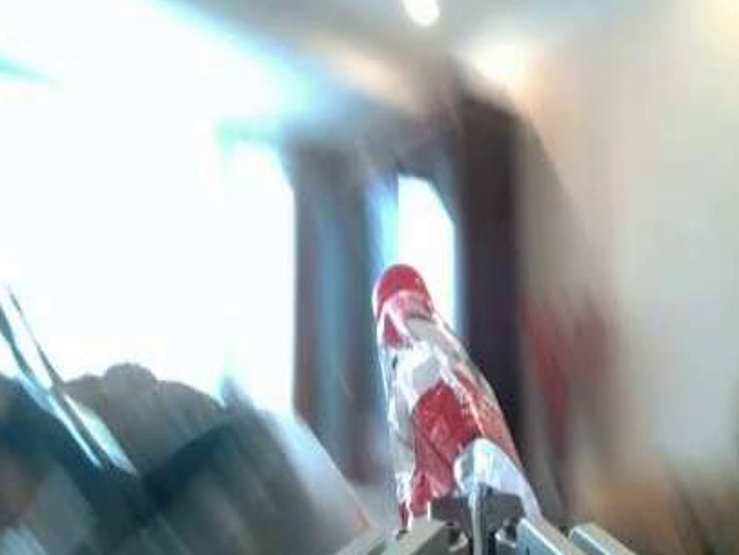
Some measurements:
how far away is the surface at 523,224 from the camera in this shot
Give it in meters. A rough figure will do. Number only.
2.6
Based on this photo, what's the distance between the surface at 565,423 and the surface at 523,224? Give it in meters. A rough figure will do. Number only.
0.7
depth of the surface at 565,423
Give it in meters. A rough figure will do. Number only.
2.2
